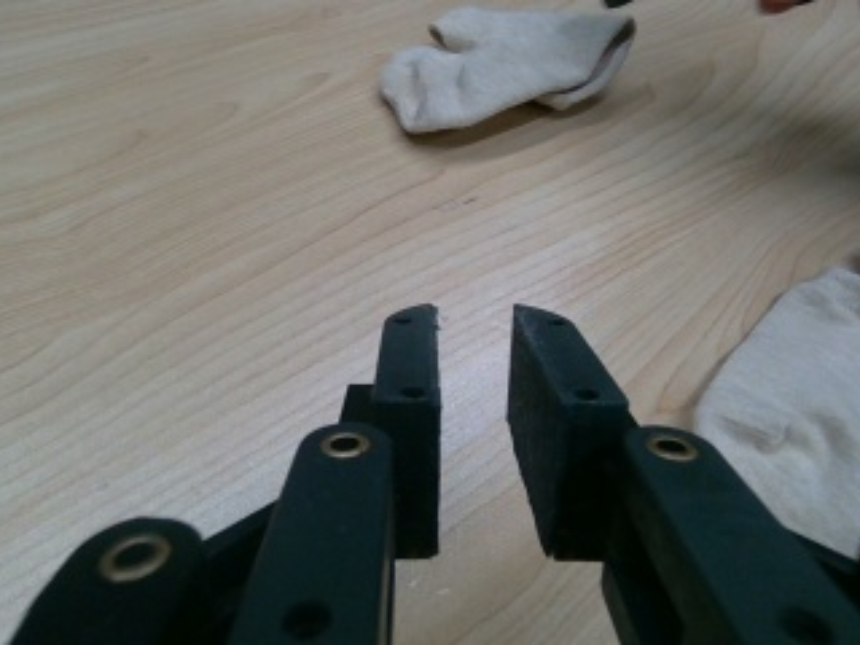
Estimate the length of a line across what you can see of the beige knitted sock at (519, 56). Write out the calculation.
Real size ≈ 12.0 cm
Endpoints: (383, 81), (631, 37)
Size in pixels = √((631 − 383)² + (81 − 37)²) = 252 px
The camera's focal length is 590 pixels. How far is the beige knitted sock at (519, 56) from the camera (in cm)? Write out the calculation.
Distance from the camera = focal length × real size / size in pixels = 590 × 12.0 / 252 = 28.1 cm
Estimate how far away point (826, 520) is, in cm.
15.8
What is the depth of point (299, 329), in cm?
19.1
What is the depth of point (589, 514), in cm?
8.0
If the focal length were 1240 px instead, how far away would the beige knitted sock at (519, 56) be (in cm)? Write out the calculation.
Distance from the camera = focal length × real size / size in pixels = 1240 × 12.0 / 252 = 59.0 cm
